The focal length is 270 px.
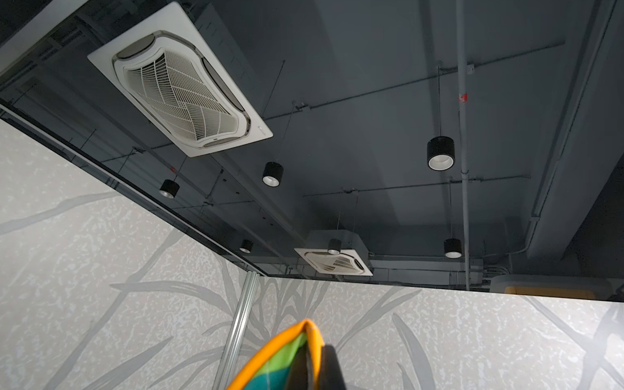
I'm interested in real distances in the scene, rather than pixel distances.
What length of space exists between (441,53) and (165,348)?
2.537 m

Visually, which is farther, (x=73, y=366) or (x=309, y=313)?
(x=309, y=313)

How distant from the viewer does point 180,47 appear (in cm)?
165.7

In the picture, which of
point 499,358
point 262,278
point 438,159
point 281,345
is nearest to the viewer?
point 281,345

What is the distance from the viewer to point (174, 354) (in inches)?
26.73

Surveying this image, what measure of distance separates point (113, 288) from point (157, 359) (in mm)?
201

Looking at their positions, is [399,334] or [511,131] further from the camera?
[511,131]

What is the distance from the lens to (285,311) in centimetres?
82.3

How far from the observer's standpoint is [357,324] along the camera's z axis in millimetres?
712

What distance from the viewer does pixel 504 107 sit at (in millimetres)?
2434

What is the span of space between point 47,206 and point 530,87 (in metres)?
2.997

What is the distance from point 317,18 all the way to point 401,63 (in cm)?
77.6

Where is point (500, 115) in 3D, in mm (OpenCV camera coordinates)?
(1739, -682, 2510)

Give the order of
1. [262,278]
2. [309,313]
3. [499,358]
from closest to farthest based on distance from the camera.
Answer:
1. [499,358]
2. [309,313]
3. [262,278]

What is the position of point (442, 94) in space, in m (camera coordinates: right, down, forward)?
(1.177, -0.836, 2.455)

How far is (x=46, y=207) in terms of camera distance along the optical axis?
491mm

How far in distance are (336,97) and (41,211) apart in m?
2.556

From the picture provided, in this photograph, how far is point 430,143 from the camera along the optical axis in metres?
1.844

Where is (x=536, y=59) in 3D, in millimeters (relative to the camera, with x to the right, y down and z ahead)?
(1720, -962, 2086)

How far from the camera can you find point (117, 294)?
0.579 metres

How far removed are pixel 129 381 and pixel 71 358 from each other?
134 mm

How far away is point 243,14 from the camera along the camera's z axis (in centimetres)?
230.4
